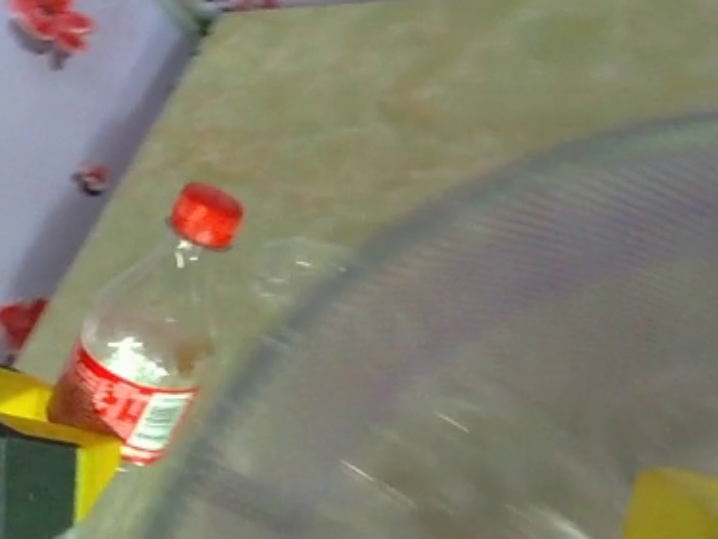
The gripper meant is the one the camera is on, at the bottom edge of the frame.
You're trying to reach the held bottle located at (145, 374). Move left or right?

left

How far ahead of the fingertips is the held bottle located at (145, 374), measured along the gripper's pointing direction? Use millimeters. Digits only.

199

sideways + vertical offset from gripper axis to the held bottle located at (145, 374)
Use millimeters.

62 to the left / 125 down

